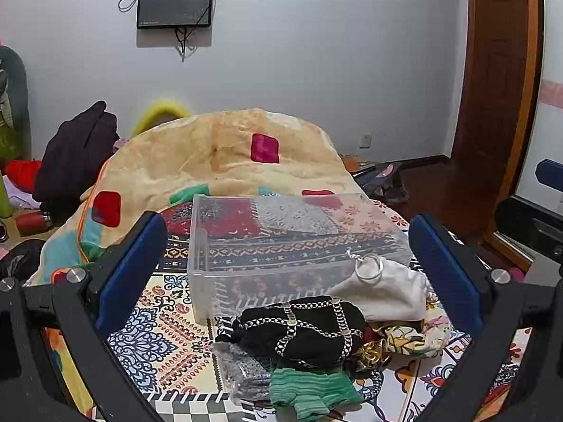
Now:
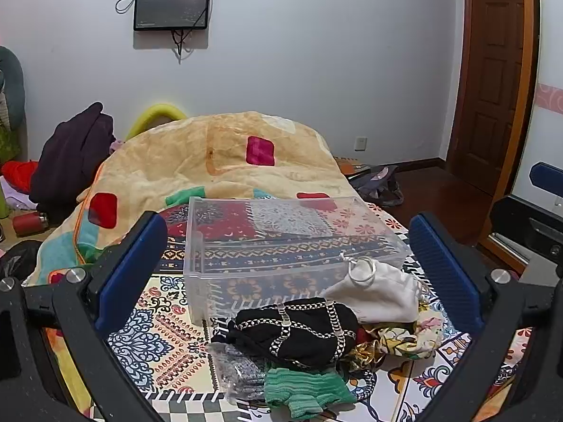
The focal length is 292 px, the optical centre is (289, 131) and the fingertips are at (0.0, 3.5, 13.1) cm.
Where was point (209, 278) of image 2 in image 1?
[213, 276]
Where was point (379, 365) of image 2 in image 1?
[386, 365]
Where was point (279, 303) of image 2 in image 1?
[285, 302]
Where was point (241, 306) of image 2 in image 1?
[246, 305]
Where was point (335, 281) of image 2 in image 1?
[342, 279]
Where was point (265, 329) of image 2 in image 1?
[271, 328]
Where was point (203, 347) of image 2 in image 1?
[207, 347]
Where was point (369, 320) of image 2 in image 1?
[375, 318]
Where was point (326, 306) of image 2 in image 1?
[332, 304]
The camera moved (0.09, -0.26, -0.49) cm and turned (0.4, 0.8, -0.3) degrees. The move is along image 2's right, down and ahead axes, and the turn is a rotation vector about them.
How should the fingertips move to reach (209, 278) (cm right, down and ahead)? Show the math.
Same point in image 1: (213, 276)
Lens distortion: too large to triangulate
Depth by eye ≈ 24.1 cm
Right of the camera ≈ -7.5 cm
Down from the camera ≈ 13.8 cm
Offset = (right, down, depth) − fingertips = (-7.5, 13.8, 24.1) − (0.0, 3.5, 13.1) = (-7.5, 10.3, 11.0) cm
If I closed now, would that point be between the fingertips? no
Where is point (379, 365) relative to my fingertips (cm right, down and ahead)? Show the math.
Same point in image 1: (386, 365)
Lens distortion: too large to triangulate
Depth by eye ≈ 21.2 cm
Right of the camera ≈ 9.1 cm
Down from the camera ≈ 23.7 cm
Offset = (right, down, depth) − fingertips = (9.1, 23.7, 21.2) − (0.0, 3.5, 13.1) = (9.1, 20.2, 8.1) cm
If I closed now, would that point be between the fingertips? no
